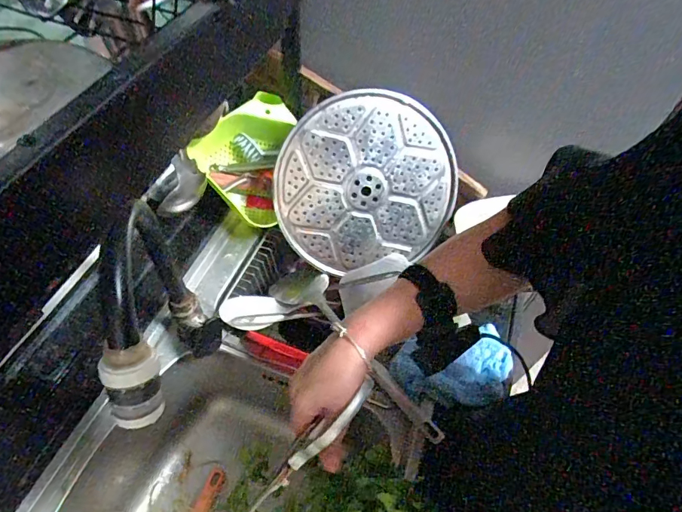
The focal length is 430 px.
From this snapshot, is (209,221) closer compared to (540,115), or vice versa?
(540,115)

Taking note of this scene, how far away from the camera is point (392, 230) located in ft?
2.399

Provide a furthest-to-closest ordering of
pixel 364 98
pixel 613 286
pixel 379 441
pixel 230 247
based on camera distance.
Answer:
pixel 230 247
pixel 364 98
pixel 379 441
pixel 613 286

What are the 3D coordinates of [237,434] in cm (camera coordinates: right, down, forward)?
(-18.0, 31.0, 71.9)

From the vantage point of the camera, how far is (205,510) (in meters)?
0.652

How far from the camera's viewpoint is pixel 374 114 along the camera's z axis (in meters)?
0.679

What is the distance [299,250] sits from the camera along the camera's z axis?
72.5cm

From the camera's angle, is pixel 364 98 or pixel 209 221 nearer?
pixel 364 98

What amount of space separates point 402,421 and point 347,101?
1.555 feet

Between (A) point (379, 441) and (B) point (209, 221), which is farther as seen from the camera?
(B) point (209, 221)

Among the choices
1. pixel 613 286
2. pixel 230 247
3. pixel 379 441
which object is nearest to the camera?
pixel 613 286

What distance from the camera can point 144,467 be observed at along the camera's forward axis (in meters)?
0.681

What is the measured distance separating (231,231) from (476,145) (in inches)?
17.59

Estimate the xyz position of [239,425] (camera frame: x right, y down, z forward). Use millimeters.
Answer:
(-178, 296, 724)

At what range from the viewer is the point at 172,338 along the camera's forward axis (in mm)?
621

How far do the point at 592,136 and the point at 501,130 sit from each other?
151 millimetres

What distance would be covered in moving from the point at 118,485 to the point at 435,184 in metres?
0.710

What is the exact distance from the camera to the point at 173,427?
0.711 m

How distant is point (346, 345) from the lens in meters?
0.408

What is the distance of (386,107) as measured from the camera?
0.678 meters

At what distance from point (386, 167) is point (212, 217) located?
1.042 ft

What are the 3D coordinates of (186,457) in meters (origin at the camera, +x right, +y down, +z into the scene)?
(-0.262, 0.340, 0.694)

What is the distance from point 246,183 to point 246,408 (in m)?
0.397
